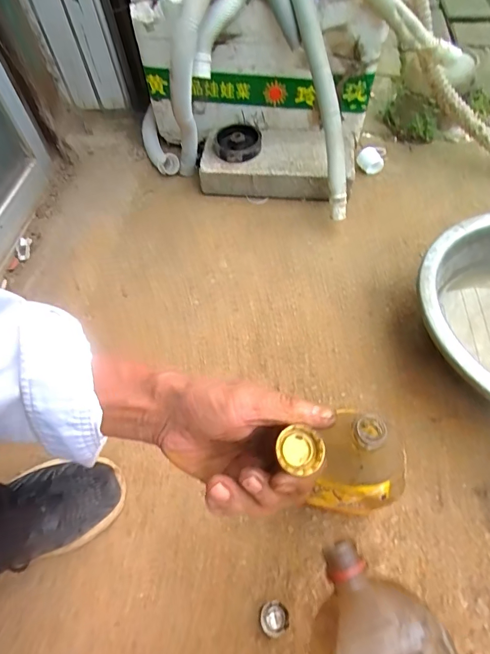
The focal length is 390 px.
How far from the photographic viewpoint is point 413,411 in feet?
1.770

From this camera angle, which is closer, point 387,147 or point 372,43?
point 372,43

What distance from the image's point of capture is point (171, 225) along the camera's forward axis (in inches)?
30.15

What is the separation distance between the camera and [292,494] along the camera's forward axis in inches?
9.86

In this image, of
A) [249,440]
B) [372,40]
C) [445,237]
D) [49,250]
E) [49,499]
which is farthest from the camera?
[49,250]

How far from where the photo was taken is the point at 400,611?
0.262 metres

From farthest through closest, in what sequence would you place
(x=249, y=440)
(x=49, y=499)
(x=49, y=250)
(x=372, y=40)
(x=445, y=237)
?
(x=49, y=250)
(x=372, y=40)
(x=445, y=237)
(x=49, y=499)
(x=249, y=440)

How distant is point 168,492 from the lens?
1.643 ft

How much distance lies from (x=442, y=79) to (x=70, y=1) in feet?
2.230

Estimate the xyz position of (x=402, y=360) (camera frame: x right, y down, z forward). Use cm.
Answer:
(23.7, 5.0, 59.0)

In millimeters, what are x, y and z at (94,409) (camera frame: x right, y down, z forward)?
(-115, 63, 298)

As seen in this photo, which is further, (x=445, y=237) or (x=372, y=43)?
(x=372, y=43)

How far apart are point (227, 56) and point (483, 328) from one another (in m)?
0.612

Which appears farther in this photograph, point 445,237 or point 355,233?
point 355,233

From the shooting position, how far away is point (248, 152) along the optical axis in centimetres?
74.9

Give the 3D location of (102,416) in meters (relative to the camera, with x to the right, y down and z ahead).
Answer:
(-0.110, 0.069, 0.301)

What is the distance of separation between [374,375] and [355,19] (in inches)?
22.18

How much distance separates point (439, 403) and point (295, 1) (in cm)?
62.3

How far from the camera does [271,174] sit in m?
0.743

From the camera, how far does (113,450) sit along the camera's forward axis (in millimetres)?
531

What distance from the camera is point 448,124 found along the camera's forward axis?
0.865m

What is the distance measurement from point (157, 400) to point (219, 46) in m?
0.636

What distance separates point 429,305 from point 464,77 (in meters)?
0.584
